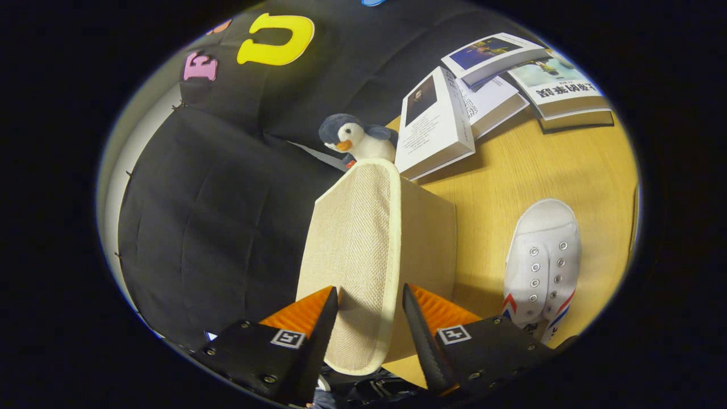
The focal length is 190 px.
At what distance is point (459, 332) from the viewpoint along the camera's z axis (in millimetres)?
63

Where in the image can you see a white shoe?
[542, 261]

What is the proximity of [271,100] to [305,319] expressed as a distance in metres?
0.843

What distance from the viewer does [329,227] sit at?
0.224m

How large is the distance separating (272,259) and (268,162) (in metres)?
0.557

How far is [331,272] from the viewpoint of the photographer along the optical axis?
177mm

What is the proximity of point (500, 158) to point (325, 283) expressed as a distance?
11.85 inches

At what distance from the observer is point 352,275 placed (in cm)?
14.5

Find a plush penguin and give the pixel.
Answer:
(357, 139)

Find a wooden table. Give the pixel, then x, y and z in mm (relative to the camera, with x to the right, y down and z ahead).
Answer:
[527, 171], at (207, -61, 174)

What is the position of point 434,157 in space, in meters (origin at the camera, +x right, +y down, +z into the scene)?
(0.090, -0.089, 0.243)

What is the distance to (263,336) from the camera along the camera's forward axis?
5.8cm

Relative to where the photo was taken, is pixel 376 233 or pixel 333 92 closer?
pixel 376 233

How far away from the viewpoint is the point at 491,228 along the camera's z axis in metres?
0.207

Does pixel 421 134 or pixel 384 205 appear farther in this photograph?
pixel 421 134

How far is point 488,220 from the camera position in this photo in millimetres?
213

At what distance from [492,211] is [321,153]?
916 mm

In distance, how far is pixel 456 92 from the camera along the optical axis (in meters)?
0.236

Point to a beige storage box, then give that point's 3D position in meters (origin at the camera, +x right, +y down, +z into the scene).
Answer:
[426,238], at (0.062, 0.034, 0.200)

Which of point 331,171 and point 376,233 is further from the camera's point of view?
point 331,171

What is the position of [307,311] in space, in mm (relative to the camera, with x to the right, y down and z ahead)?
(-41, 74, 101)
